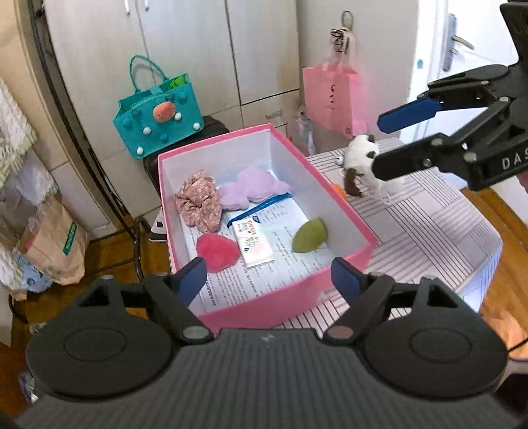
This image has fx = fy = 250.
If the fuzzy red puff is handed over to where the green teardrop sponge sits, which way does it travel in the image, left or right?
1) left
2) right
2
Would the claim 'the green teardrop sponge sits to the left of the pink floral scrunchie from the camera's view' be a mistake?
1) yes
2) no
1
